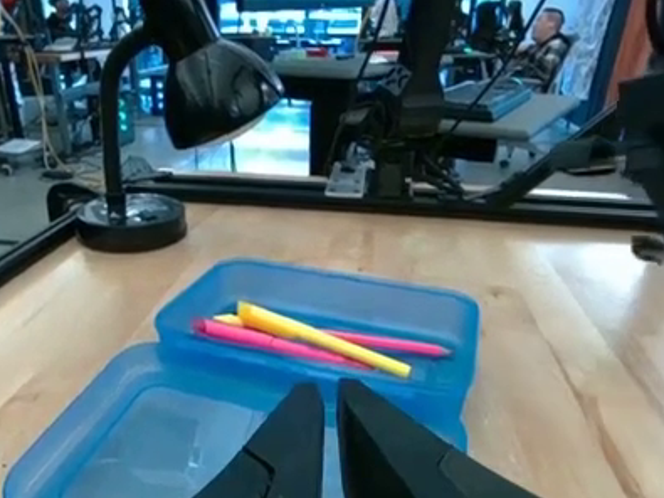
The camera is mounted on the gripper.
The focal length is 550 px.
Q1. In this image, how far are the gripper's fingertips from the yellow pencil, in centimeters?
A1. About 30 cm.

